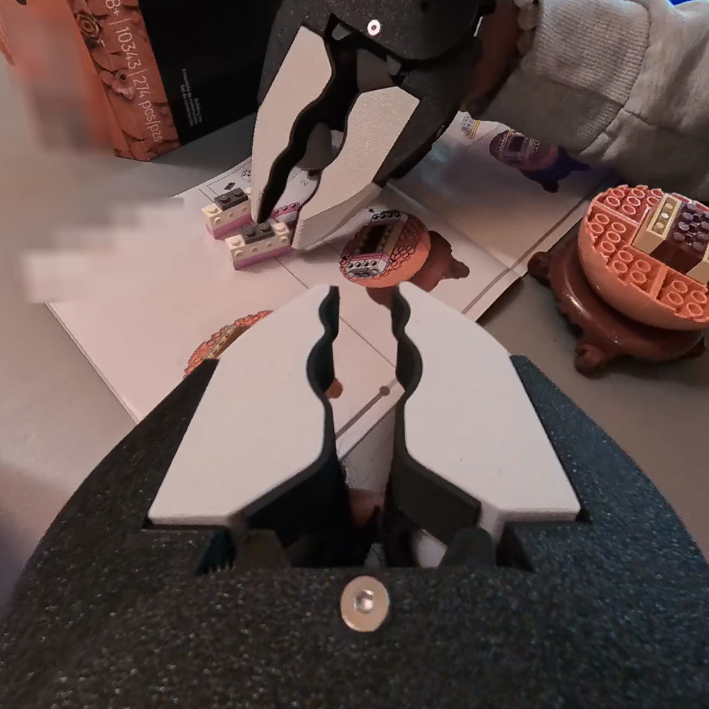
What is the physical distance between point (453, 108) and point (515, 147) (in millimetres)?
149

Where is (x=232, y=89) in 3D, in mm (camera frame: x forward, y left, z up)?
(256, 79, 174)

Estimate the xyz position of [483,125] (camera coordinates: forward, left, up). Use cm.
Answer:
(30.3, -10.1, 17.9)

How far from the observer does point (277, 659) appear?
1.93 inches

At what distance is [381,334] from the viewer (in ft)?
0.678

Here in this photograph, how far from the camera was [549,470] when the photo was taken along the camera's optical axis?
0.070 m

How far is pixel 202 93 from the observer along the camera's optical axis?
244mm

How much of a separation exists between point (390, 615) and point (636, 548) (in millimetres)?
37

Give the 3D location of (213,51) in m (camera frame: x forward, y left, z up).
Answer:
(0.231, 0.082, 0.180)

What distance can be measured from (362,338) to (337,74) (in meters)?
0.125

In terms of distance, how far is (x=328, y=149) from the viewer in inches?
9.41

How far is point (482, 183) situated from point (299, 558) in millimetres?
245

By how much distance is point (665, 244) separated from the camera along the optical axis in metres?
0.166

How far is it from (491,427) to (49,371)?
0.620 feet

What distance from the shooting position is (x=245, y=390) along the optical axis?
8.8 cm

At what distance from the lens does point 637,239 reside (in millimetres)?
173

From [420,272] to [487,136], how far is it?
15.5cm

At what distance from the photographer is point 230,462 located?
74mm
